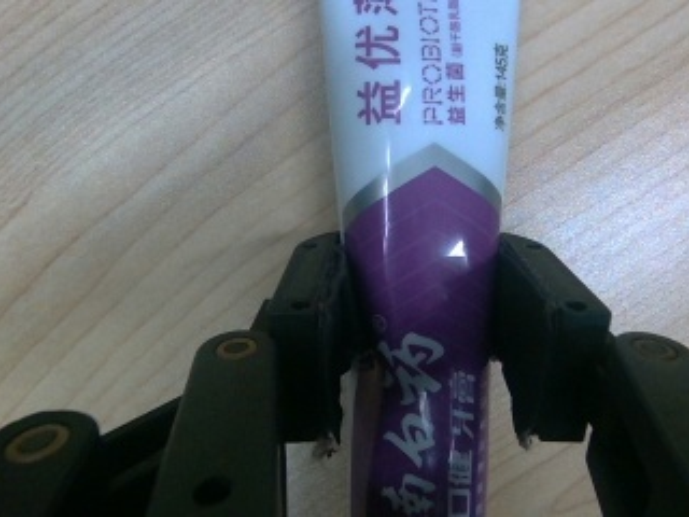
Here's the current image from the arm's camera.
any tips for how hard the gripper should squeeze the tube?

grip it gently but firmly, since squeezing a soft tube too hard could dent it or push out what's inside.

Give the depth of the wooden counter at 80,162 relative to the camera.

Close to 10.9 cm.

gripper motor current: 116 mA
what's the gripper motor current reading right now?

116 mA

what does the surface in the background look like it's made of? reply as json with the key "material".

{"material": "wood or wood-look laminate"}

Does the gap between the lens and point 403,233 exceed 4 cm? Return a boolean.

True

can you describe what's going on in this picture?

a black two-jawed gripper has its jaws on either side of a white and purple toothpaste tube with chinese writing on it. the tube is over a light surface with a wood grain pattern.

